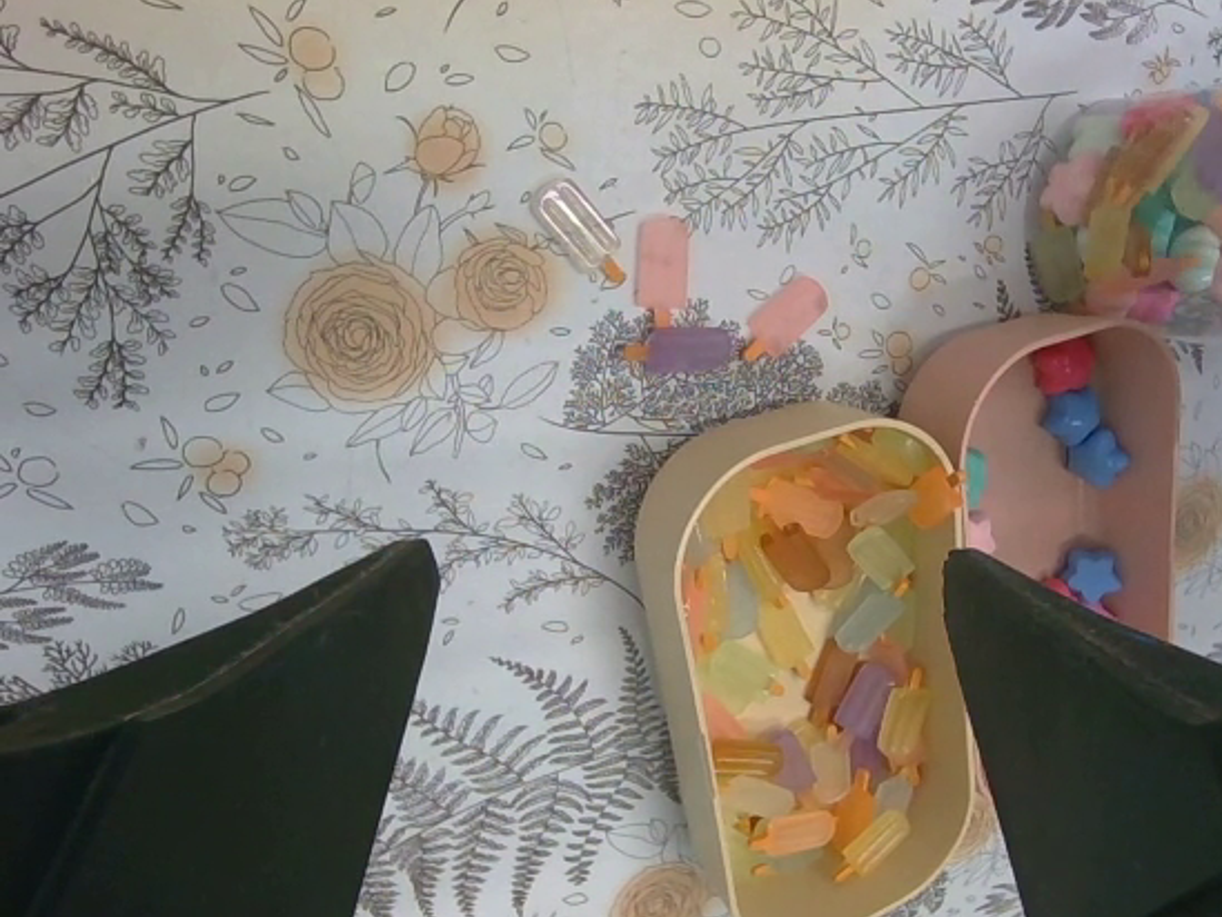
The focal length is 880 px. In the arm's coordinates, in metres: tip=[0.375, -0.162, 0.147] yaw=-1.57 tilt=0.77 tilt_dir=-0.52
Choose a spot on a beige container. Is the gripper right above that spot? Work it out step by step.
Beige container: at (793, 911)
Going straight down, the gripper lands at: (506, 436)
Gap right in the picture ≈ 0.088 m
Gap up in the picture ≈ -0.178 m
Picture right, in the arm's axes = (cos(yaw), sin(yaw)) = (cos(-1.57), sin(-1.57)) = (0.001, -1.000)
Picture up, in the arm's axes = (-sin(yaw), cos(yaw)) = (1.000, 0.001)
Move = gap right · picture right + gap up · picture up = 0.088 · (0.001, -1.000) + (-0.178) · (1.000, 0.001) = (-0.178, -0.088) m
New position = tip + move = (0.375, -0.162) + (-0.178, -0.088) = (0.197, -0.250) m
Length of the move = √((-0.178)² + (-0.088)²) = 0.199 m
Lined up (within 0.02 m)? 0.199 ≥ 0.02, so no
